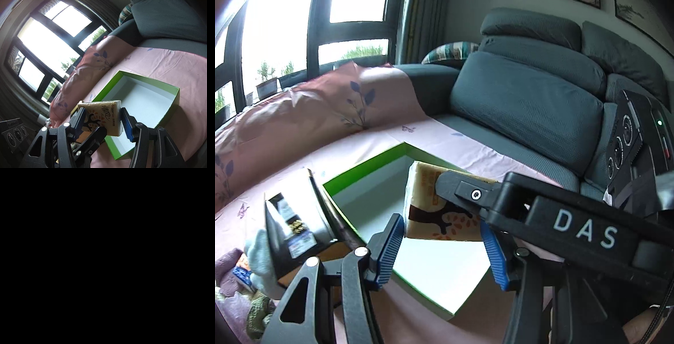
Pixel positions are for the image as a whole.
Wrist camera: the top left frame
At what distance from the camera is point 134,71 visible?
38.1 cm

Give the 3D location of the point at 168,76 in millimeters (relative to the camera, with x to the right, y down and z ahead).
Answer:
(236, -42, 212)

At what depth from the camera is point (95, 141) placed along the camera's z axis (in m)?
0.08

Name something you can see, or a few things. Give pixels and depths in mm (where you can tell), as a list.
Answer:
- green box (177, 95)
- sheet (161, 64): 266 mm

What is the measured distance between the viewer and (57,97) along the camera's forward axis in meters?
0.73

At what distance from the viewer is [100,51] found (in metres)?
0.58

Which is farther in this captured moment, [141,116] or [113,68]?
[113,68]

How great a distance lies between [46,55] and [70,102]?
3.344 ft

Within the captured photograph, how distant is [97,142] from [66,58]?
1410 mm

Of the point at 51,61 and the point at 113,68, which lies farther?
the point at 51,61

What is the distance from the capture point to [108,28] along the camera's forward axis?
3.614ft

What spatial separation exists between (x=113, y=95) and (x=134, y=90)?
0.361 feet

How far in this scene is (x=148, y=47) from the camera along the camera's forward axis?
41.6cm

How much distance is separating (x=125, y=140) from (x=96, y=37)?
146.2 cm

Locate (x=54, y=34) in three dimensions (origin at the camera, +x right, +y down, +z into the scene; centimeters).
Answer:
(-80.7, -90.2, 90.7)

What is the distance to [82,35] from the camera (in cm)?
105.9

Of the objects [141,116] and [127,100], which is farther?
[127,100]

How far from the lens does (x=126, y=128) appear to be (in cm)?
8.5
